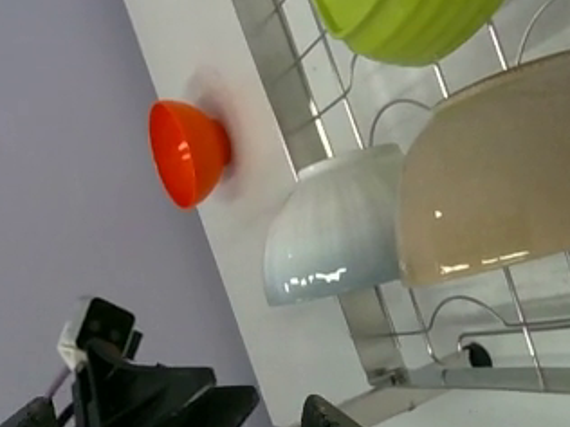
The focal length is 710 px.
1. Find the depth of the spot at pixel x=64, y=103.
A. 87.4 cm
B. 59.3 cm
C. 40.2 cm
A.
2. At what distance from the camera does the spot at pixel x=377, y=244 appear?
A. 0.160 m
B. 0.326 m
B.
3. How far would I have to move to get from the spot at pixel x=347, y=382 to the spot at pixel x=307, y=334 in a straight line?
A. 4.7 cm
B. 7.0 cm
B.
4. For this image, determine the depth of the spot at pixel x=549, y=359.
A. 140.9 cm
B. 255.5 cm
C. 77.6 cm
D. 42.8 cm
D.
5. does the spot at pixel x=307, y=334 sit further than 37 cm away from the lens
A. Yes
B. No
A.
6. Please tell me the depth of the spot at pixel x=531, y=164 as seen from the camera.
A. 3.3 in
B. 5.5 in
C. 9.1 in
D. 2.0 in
C.
